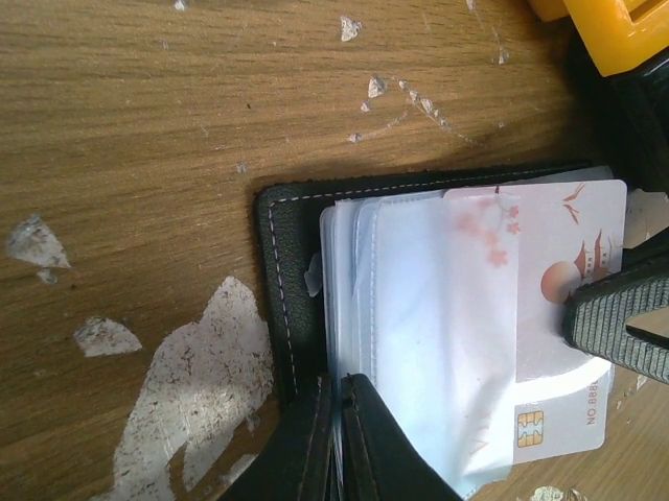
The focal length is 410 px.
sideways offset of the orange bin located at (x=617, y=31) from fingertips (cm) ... 8.3 to the right
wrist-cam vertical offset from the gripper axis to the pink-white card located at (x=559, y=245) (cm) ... 1.9 up
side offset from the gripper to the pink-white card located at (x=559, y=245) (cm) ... 7.1 to the right
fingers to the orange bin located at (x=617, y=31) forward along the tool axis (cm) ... 6.6
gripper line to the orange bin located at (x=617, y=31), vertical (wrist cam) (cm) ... 8.0 up
